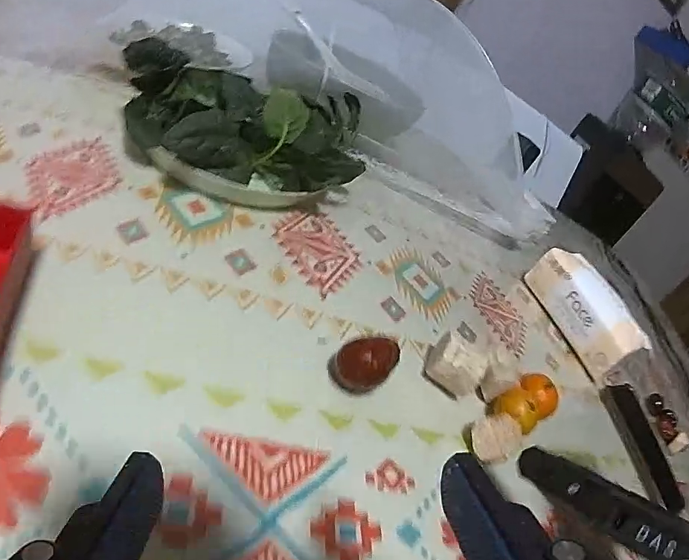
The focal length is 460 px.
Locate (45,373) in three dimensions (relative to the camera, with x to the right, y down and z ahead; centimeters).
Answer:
(-12.9, 3.7, 16.5)

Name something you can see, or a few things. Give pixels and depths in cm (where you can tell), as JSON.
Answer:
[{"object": "date", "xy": [364, 361], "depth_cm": 23.1}, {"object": "clear dome cover", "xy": [229, 6]}, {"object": "red tray", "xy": [6, 222], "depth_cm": 17.9}]

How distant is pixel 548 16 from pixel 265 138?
1.431 m

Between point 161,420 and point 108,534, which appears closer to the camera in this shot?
point 108,534

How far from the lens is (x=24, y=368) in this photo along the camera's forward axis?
0.161 meters

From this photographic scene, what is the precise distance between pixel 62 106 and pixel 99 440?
0.966ft

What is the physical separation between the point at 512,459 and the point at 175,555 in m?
0.219

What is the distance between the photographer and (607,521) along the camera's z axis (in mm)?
160

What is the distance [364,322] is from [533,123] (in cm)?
89.2

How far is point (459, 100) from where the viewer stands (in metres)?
0.474

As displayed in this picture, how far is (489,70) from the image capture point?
0.468 metres

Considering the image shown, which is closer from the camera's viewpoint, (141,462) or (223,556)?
(141,462)

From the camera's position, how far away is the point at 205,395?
20.0cm

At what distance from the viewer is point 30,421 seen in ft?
0.483

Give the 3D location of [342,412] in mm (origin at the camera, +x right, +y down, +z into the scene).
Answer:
(0, 69, 233)

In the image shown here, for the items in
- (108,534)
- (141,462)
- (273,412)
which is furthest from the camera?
(273,412)

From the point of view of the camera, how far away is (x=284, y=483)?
188 mm

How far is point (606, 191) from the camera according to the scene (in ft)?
4.704
